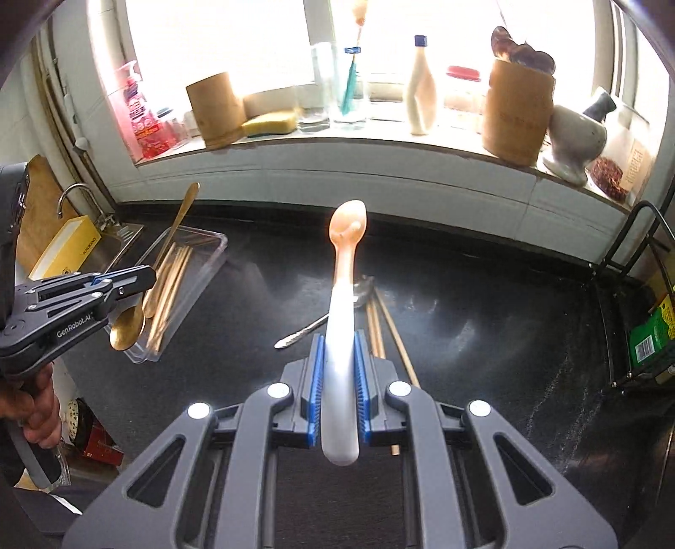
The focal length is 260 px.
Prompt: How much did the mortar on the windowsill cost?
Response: I can't tell what the mortar cost from a photo.

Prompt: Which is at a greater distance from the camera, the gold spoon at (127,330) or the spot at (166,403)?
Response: spot at (166,403)

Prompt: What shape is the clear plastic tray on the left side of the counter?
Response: Rectangular

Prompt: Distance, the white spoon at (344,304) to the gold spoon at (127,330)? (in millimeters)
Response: 163

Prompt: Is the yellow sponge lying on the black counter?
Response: No, it's on the windowsill

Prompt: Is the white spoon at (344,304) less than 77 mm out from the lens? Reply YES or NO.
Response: NO

